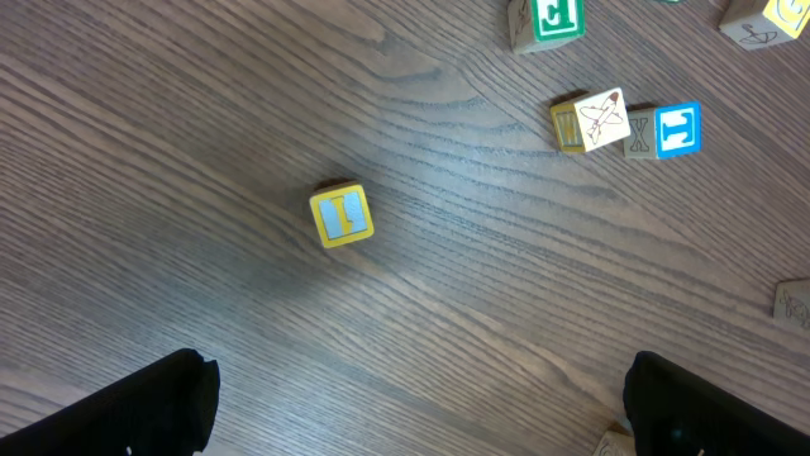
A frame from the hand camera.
| lateral correction for the pale wooden cube @ column 791, row 305 | right |
| approach-axis distance from the gripper tips to the pale wooden cube @ column 791, row 305 (inches) | 7.0 |
| the yellow-faced cube @ column 338, row 203 side relative to gripper (left/right) | left |
